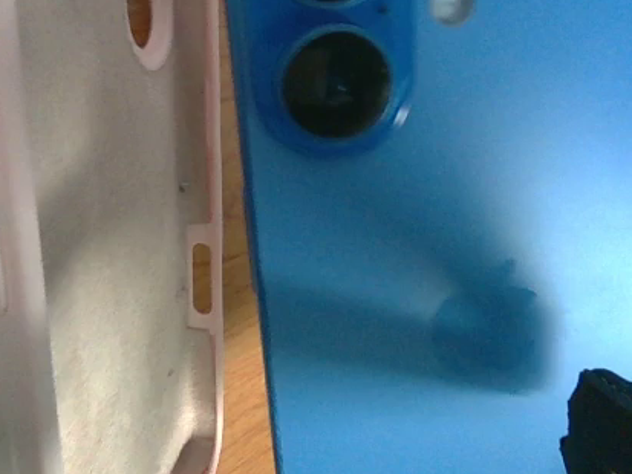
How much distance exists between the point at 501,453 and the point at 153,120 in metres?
0.094

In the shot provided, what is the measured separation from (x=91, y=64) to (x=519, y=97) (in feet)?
0.232

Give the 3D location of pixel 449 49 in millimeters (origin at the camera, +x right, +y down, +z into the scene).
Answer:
(18, -25, 80)

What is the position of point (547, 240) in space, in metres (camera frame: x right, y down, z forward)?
(0.035, 0.000, 0.094)

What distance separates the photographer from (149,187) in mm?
128

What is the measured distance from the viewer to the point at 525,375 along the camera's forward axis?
10.4cm

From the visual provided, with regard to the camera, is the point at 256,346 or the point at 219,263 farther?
the point at 256,346

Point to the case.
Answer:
(75, 217)

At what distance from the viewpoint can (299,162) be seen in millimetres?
85

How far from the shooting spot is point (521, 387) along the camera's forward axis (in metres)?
0.105

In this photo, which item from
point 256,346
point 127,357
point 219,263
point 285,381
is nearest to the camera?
point 285,381

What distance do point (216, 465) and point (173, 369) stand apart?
0.035 meters

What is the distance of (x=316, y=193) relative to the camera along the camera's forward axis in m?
0.088

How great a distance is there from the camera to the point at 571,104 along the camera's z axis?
3.35 inches

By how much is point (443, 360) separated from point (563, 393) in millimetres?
23

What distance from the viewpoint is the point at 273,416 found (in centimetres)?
10.5

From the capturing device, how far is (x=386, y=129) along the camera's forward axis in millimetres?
84

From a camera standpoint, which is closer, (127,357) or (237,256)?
(127,357)
